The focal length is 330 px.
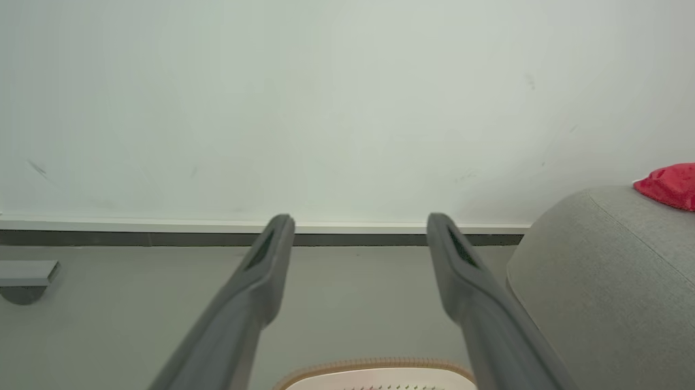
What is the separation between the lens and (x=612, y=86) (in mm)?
690

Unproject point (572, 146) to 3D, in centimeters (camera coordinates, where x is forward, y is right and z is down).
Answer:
(76.6, 53.2, -11.5)

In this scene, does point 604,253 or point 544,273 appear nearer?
point 604,253

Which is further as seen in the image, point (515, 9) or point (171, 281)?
point (171, 281)

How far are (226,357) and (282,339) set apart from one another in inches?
22.88

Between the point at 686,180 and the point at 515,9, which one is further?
the point at 515,9

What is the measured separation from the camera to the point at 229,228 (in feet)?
2.368

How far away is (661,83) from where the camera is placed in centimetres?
70.3

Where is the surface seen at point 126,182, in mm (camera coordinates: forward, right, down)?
(635, -423, -24)

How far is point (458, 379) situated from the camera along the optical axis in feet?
1.420

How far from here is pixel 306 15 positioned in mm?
529

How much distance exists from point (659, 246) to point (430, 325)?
39.7 centimetres

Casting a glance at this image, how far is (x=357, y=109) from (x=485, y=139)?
0.295m

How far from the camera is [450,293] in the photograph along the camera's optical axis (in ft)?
0.274

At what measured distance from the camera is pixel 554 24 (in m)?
0.597

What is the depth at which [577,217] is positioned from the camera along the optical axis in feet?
1.715

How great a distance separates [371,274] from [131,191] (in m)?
0.525

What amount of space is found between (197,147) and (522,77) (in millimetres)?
643

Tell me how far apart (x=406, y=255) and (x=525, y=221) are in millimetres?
349

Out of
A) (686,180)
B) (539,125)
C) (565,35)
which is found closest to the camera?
(686,180)

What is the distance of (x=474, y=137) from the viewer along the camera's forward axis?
708mm

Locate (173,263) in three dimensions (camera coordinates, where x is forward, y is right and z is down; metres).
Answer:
(0.694, -0.363, 0.144)

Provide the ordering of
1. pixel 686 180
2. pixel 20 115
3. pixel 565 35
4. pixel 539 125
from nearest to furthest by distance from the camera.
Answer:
pixel 686 180 < pixel 20 115 < pixel 565 35 < pixel 539 125
